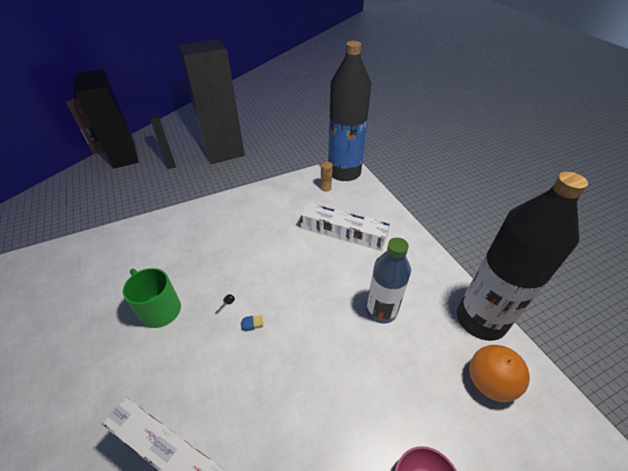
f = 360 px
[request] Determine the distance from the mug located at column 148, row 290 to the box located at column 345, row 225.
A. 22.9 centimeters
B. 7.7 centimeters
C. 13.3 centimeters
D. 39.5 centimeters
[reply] D
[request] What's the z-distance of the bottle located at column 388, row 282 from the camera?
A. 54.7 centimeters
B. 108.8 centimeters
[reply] A
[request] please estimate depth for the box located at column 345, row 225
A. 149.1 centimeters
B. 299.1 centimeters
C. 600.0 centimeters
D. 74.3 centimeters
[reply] D
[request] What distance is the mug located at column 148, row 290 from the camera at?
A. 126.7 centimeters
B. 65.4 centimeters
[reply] B
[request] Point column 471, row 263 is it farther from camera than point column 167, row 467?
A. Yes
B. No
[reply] A
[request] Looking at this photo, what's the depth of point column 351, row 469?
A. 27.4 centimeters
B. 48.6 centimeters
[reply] B
